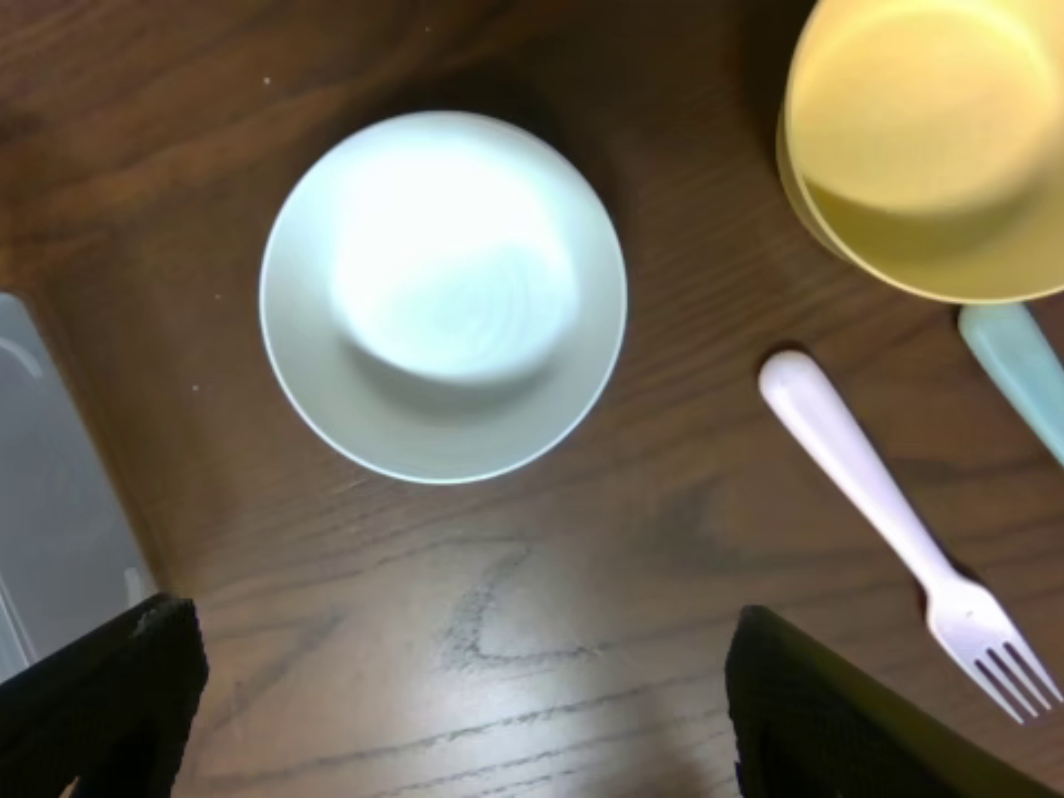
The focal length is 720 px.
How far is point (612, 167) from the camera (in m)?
0.268
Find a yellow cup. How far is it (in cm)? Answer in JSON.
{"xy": [976, 131], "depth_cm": 25.1}
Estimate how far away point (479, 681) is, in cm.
29.6
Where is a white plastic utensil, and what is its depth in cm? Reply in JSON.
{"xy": [972, 623], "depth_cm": 26.7}
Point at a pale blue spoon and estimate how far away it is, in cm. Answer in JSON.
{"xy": [1000, 331], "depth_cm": 25.3}
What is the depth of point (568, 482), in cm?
28.3
